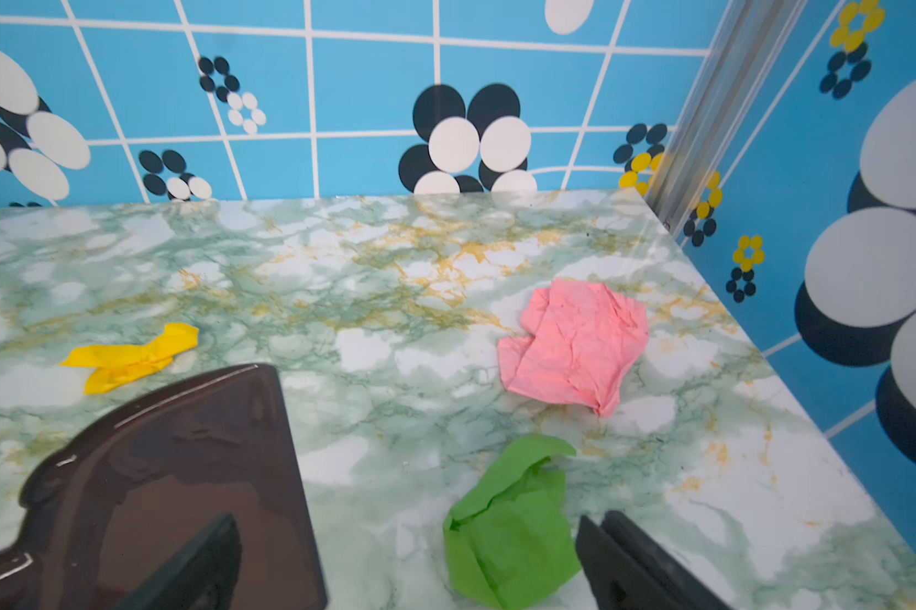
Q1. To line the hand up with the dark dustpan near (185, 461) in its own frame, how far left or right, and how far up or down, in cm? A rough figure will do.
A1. left 15 centimeters, then down 9 centimeters

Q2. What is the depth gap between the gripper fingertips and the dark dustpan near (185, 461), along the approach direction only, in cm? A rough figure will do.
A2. 11 centimeters

